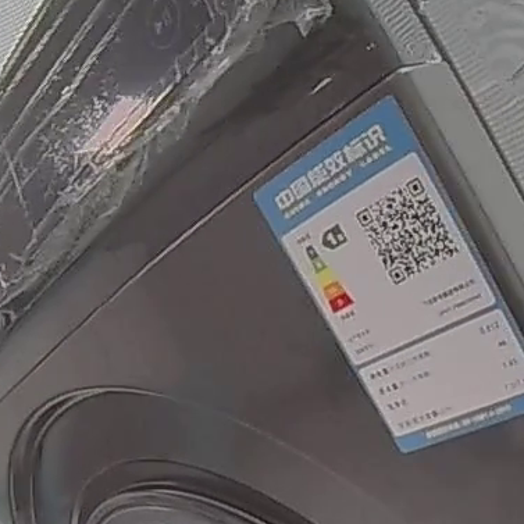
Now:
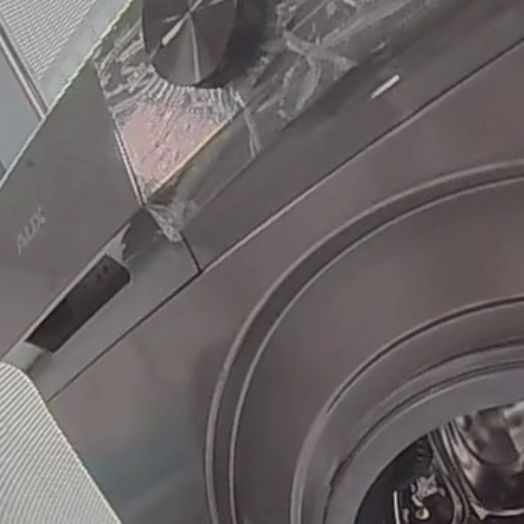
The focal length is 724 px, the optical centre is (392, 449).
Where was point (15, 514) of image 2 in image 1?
out of view
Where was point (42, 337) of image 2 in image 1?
out of view
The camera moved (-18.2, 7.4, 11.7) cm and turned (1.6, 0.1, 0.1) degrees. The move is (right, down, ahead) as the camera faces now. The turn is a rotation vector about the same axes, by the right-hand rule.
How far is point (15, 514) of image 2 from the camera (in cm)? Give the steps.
Match in image 1: out of view, so can't triangulate
Estimated depth ~ 230.3 cm
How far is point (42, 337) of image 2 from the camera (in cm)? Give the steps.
Match in image 1: out of view, so can't triangulate
Estimated depth ~ 41.5 cm
